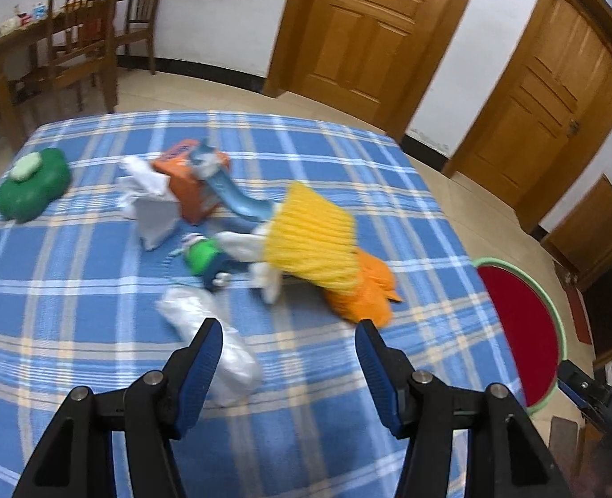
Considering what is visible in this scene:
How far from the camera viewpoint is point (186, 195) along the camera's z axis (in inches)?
7.13

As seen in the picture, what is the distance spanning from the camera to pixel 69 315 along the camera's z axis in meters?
0.13

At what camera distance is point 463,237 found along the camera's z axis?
1.31 m

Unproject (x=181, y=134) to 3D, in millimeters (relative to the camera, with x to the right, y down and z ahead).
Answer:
(-143, -134, 274)

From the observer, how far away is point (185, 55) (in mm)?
1543

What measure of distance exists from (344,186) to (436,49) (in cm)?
153.7

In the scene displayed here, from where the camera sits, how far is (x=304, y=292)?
0.20 m

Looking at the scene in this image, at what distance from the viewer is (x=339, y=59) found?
1540 millimetres

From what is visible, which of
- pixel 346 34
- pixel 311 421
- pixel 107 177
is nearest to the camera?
pixel 311 421

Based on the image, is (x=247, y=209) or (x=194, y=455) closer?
(x=194, y=455)

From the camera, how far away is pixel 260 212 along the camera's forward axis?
188 mm

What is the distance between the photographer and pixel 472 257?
4.010ft

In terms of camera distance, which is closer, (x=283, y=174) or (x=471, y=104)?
(x=283, y=174)

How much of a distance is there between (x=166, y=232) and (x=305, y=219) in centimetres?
10.4

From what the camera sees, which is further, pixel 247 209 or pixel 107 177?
pixel 107 177

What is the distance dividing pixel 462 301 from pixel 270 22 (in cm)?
185.5

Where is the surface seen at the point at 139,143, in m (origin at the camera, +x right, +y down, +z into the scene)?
(-0.184, -0.119, 0.248)

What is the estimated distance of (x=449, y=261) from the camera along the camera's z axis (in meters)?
0.26

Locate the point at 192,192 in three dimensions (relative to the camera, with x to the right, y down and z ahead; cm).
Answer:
(-8.0, -4.0, 18.0)

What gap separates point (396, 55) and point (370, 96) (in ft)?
1.21

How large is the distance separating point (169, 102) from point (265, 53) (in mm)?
705

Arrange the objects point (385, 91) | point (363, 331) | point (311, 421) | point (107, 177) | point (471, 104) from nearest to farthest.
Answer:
1. point (363, 331)
2. point (311, 421)
3. point (107, 177)
4. point (471, 104)
5. point (385, 91)

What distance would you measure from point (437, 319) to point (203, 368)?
0.648 ft
